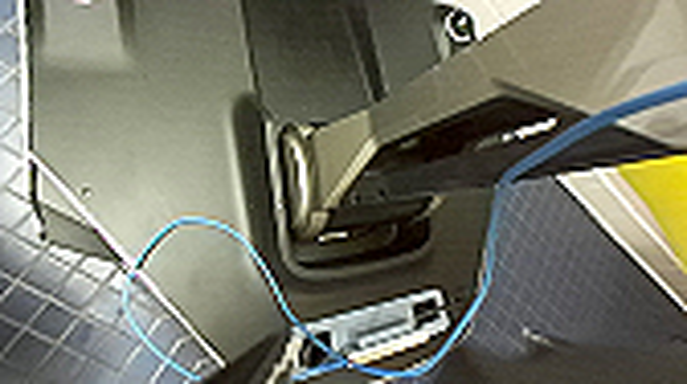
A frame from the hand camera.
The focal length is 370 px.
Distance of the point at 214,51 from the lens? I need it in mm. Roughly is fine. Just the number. 441
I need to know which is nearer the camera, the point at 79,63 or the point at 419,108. point at 419,108
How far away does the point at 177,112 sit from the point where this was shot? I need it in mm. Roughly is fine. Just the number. 402
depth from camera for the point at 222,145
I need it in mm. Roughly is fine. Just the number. 412
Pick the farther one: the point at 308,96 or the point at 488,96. point at 308,96
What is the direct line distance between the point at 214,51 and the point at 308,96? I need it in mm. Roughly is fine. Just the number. 137
